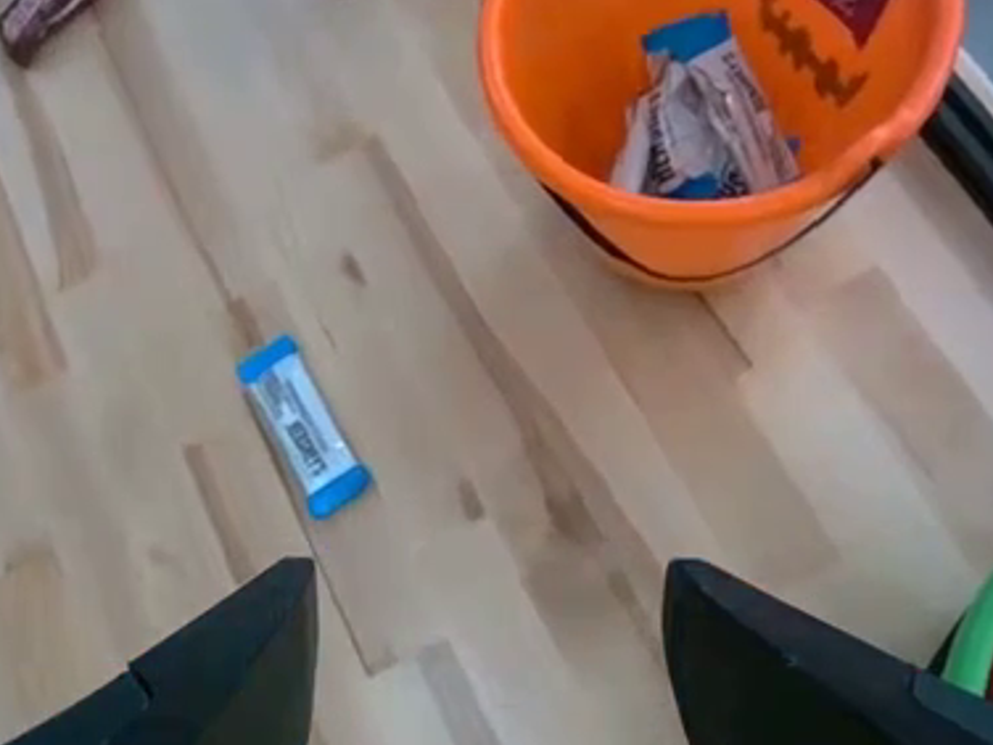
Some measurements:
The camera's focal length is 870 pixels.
The alignment correction needed for the orange pail at (732, 130) in the end effector's frame is 13 cm right and 6 cm up.
